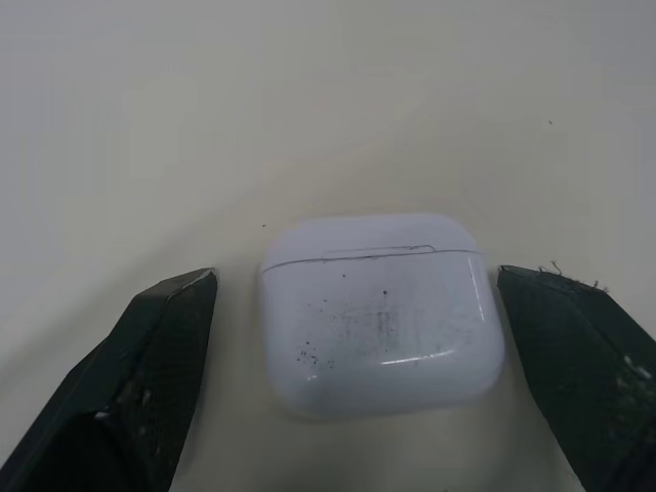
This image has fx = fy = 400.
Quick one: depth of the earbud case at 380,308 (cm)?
Estimated at 8.0cm.

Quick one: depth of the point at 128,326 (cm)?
Estimated at 6.6cm.

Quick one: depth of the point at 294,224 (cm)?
Estimated at 10.9cm.

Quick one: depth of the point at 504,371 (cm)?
Estimated at 9.6cm.

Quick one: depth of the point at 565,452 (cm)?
Estimated at 7.3cm.

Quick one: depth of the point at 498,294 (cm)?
Estimated at 9.9cm.

